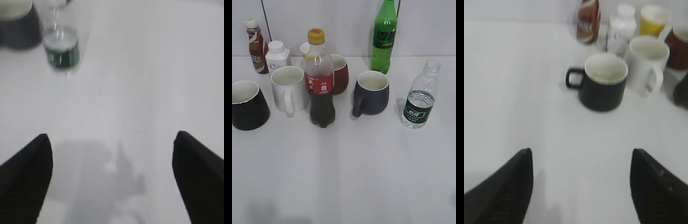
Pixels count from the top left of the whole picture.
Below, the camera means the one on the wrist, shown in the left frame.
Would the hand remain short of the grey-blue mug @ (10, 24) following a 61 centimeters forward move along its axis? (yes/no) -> no
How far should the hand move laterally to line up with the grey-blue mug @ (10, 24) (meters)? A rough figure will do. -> 0.16 to the left
